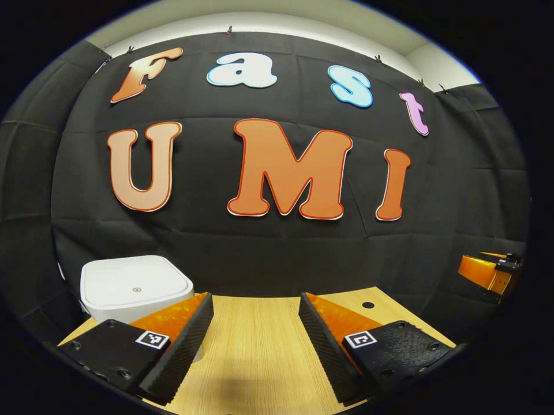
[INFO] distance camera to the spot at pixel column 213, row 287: 562 millimeters
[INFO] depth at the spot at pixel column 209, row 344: 342 millimeters
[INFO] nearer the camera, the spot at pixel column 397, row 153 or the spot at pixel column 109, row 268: the spot at pixel column 109, row 268
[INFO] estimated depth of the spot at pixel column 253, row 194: 504 millimeters
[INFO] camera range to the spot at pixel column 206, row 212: 502 millimeters
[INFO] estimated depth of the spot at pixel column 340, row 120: 509 millimeters
